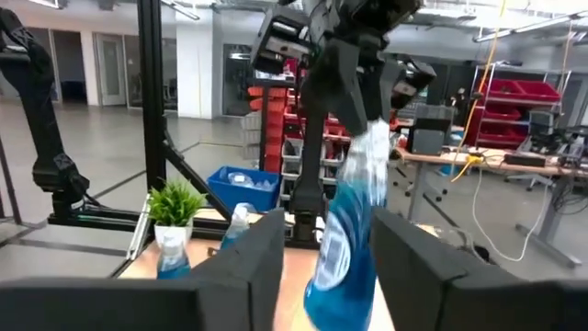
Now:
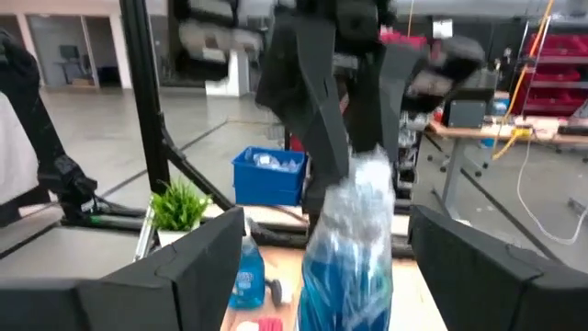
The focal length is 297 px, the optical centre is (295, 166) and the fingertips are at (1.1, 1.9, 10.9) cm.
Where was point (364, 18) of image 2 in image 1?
[371, 45]
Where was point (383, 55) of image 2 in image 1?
[383, 67]
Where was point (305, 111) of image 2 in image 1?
[338, 93]
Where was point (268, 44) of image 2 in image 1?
[319, 53]
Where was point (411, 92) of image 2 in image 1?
[394, 92]
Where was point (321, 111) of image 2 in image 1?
[350, 93]
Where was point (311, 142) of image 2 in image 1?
[343, 111]
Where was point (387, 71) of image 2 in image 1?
[384, 76]
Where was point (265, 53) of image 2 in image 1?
[316, 59]
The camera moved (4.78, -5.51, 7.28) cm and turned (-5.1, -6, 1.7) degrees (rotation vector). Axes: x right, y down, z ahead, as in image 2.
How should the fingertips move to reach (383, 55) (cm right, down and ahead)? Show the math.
Same point in image 1: (383, 67)
Lens distortion: small
Without the rotation = (383, 67) rotated by (5.1, 6, -1.7) degrees = (418, 29)
Shift in x = 418 - 383 = 35 px
Pixels from centre = 418 - 295 = 123 px
Depth = (focal length * move right - pixels from centre * move ahead) / shift = (297 * 4.78 - 123 * 7.28) / 35 = (1419.66 - 895.44) / 35 = 524.22 / 35 = 15.0 cm
Right of the camera = (x - centre x) * depth / focal length = (383 - 295) * 15.0 / 297 = 4.4 cm
Down from the camera = (y - centre y) * depth / focal length = (55 - 166) * 15.0 / 297 = -5.6 cm
Offset = (right, down, depth) - fingertips = (4.4, -5.6, 15.0) - (1.1, 1.9, 10.9) = (3.3, -7.5, 4.1) cm
Between the fingers? no
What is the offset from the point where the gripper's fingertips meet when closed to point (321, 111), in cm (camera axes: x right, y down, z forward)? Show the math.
Same point in image 1: (350, 93)
Lens distortion: small
Without the rotation = (350, 93) rotated by (5.1, 6, -1.7) degrees = (382, 60)
Shift in x = 382 - 321 = 61 px
Pixels from centre = 382 - 295 = 87 px
Depth = (focal length * move right - pixels from centre * move ahead) / shift = (297 * 4.78 - 87 * 7.28) / 61 = (1419.66 - 633.36) / 61 = 786.3 / 61 = 12.9 cm
Right of the camera = (x - centre x) * depth / focal length = (321 - 295) * 12.9 / 297 = 1.1 cm
Down from the camera = (y - centre y) * depth / focal length = (111 - 166) * 12.9 / 297 = -2.4 cm
Offset = (right, down, depth) - fingertips = (1.1, -2.4, 12.9) - (1.1, 1.9, 10.9) = (0.0, -4.3, 2.0) cm
Between the fingers? no
